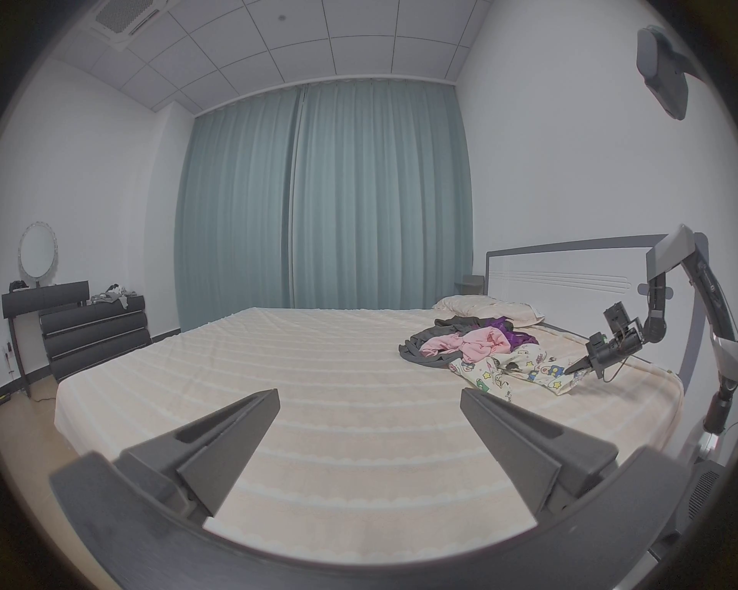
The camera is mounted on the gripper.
true distance the spot at (x=328, y=196) to the spot at (x=341, y=245) ... 1.6 ft
the spot at (x=431, y=175) vs the spot at (x=407, y=456) closest ... the spot at (x=407, y=456)
deeper object, the spot at (x=306, y=418) vs the spot at (x=341, y=245) ... the spot at (x=341, y=245)
Euclidean distance the spot at (x=271, y=229) to the spot at (x=407, y=456) ... 6.5 ft
